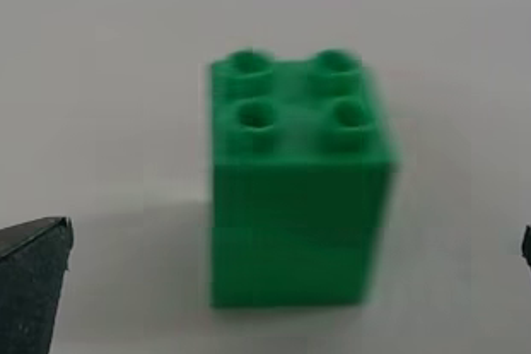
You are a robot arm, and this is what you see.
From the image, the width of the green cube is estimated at 0.031 m.
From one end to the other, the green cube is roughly 0.049 m.
